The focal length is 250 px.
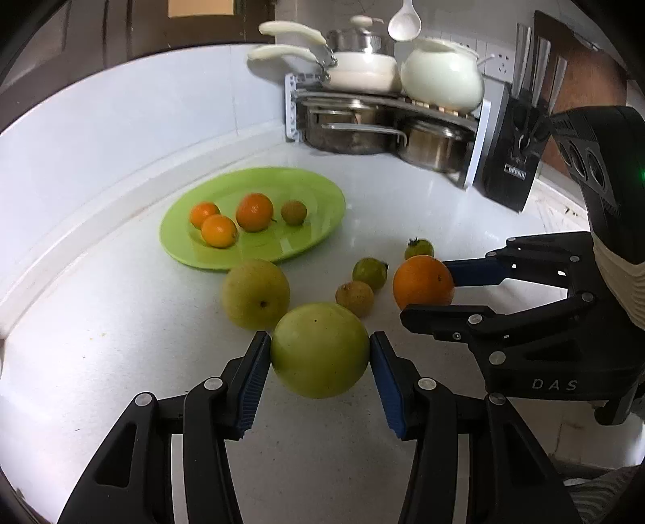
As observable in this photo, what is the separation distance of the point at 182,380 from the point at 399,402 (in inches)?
5.83

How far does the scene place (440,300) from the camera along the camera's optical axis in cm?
13.7

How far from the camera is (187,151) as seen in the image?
1.154 ft

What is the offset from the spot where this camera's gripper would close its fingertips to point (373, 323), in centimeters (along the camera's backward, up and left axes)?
(-5.4, -0.3, -4.2)

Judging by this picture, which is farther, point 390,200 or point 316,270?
point 390,200

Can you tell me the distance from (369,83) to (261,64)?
0.733 ft

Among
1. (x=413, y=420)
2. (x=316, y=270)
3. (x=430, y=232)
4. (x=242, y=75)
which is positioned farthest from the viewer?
(x=242, y=75)

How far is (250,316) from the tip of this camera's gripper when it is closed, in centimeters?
5.1

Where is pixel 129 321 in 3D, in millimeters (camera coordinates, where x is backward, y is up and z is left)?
(-176, -44, 175)

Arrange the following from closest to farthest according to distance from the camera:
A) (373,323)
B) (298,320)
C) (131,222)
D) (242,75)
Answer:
(298,320), (373,323), (131,222), (242,75)

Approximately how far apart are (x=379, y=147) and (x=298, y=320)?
0.473m

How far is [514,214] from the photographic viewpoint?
0.331m

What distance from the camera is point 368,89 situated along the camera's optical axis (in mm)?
367

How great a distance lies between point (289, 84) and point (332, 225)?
1.287ft

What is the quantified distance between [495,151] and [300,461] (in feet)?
1.629

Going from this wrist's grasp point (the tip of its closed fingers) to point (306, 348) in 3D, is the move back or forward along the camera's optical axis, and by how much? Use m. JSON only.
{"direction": "back", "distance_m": 0.030}

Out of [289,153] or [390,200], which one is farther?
[289,153]

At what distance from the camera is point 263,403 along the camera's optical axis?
139 millimetres

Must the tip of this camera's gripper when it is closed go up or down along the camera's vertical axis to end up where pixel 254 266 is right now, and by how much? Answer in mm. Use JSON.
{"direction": "up", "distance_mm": 40}

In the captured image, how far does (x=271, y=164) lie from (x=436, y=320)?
0.406m

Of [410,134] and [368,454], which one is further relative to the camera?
[410,134]

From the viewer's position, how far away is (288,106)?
1.462 ft

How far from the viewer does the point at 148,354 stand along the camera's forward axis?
0.156 m

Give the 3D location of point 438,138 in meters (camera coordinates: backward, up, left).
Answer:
(-0.373, 0.252, -0.220)

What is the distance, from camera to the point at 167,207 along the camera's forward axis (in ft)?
1.052

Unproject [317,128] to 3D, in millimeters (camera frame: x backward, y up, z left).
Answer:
(-438, 292, 6)

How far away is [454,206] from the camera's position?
1.070ft
